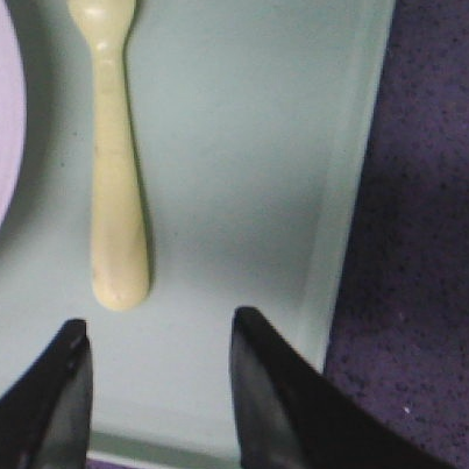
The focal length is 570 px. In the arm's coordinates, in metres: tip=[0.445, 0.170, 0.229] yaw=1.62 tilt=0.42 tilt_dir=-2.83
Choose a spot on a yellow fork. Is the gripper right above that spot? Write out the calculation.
Yellow fork: pixel (107, 133)
Where the gripper would land: (201, 295)
Offset right in the image ≈ -0.033 m
Offset up in the image ≈ 0.063 m
Image right, in the arm's axes = (cos(yaw), sin(yaw)) = (cos(1.62), sin(1.62)) = (-0.049, 0.999)
Image up, in the arm's axes = (-sin(yaw), cos(yaw)) = (-0.999, -0.049)
Move = offset right × image right + offset up × image up = -0.033 × (-0.049, 0.999) + 0.063 × (-0.999, -0.049) = (-0.061, -0.036) m
New position = tip + move = (0.445, 0.170) + (-0.061, -0.036) = (0.384, 0.134) m
Distance to move = √((-0.061)² + (-0.036)²) = 0.071 m
Lined up (within 0.02 m)? 0.071 ≥ 0.02, so no
